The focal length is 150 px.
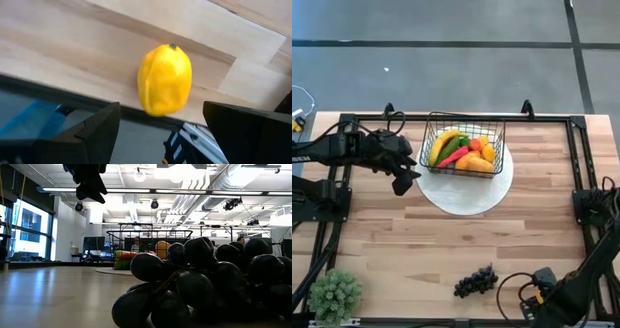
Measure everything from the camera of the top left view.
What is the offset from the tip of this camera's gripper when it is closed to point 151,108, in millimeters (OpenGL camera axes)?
(-8, -4, -18)

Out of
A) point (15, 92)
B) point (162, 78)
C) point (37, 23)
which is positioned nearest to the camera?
point (162, 78)

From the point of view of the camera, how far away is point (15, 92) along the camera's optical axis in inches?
6.22

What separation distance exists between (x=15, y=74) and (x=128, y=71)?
116 millimetres

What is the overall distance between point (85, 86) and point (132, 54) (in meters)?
0.064

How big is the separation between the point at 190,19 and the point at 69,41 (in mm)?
115

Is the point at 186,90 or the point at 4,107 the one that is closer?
the point at 186,90

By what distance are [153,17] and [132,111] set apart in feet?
0.348

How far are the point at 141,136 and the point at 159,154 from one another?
0.141 feet

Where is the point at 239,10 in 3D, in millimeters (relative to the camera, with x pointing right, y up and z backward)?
(84, 67, -136)

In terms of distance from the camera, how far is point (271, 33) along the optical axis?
14.6 centimetres

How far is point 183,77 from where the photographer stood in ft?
0.367

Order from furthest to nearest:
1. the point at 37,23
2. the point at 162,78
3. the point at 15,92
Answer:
the point at 15,92 → the point at 37,23 → the point at 162,78

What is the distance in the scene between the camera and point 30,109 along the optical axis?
6.65 inches

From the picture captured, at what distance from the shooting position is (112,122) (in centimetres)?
8.9

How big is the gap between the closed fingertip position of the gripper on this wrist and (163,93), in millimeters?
12

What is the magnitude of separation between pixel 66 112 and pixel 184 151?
16.5cm

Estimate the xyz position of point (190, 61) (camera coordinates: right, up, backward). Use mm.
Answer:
(43, 22, -154)

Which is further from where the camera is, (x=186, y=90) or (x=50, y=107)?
(x=50, y=107)

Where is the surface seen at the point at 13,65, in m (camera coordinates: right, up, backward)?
(-0.136, 0.017, -0.147)

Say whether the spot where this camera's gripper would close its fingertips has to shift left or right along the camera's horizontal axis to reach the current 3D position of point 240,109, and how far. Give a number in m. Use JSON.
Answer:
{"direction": "right", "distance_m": 0.039}

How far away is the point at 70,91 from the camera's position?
0.162m

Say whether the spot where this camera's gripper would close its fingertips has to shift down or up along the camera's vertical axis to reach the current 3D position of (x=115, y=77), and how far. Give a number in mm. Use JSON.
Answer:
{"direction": "up", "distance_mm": 24}

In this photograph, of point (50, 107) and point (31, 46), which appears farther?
point (50, 107)

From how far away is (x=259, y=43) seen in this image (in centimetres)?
15.0

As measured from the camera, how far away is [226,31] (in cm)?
14.3

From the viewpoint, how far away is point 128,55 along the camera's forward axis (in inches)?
5.82
